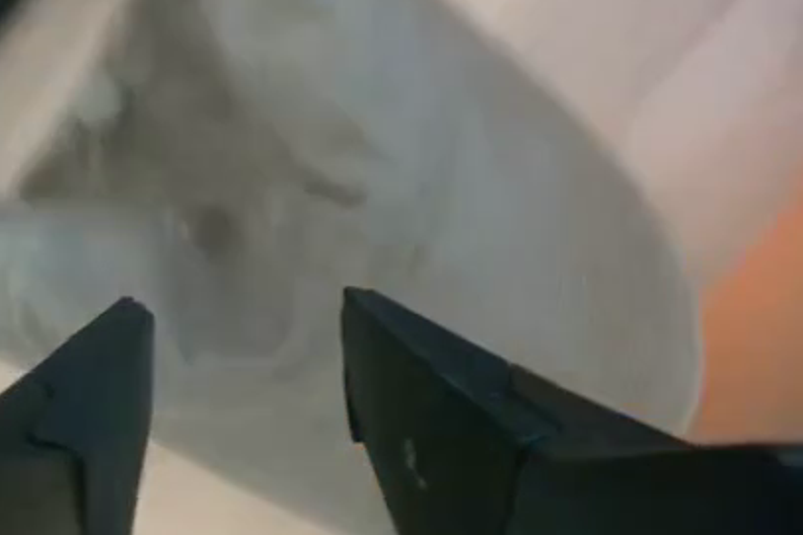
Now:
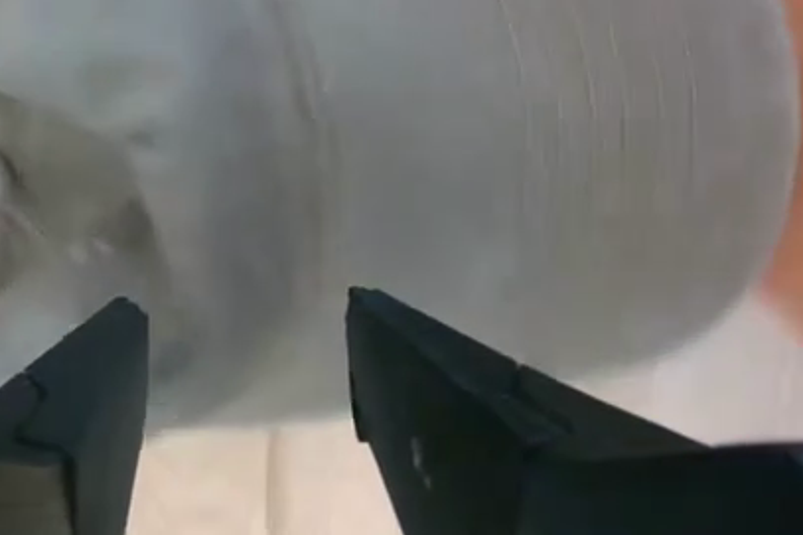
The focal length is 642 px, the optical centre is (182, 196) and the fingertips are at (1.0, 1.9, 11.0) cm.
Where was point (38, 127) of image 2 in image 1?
[186, 92]
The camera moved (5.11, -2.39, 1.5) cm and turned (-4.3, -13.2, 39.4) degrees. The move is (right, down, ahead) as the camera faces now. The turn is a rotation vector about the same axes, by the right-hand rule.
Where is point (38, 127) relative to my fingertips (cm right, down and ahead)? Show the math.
In image 1: (186, 92)
Lens distortion: small
Corrected for the turn = (186, 92) rotated by (4.3, 13.2, -39.4) degrees = (240, 16)
Shift in x = 240 - 38 = 202 px
Pixels from centre = 240 - 182 = 58 px
Depth = (focal length × move right - pixels from centre × move ahead) / shift = (642 × 5.11 - 58 × 1.5) / 202 = (3280.62 - 87) / 202 = 3193.62 / 202 = 15.8 cm
Right of the camera = (x - centre x) × depth / focal length = (38 - 182) × 15.8 / 642 = -3.5 cm
Down from the camera = (y - centre y) × depth / focal length = (127 - 196) × 15.8 / 642 = -1.7 cm
Offset = (right, down, depth) - fingertips = (-3.5, -1.7, 15.8) - (1.0, 1.9, 11.0) = (-4.5, -3.6, 4.8) cm
If I closed now, would that point be between the fingertips? no
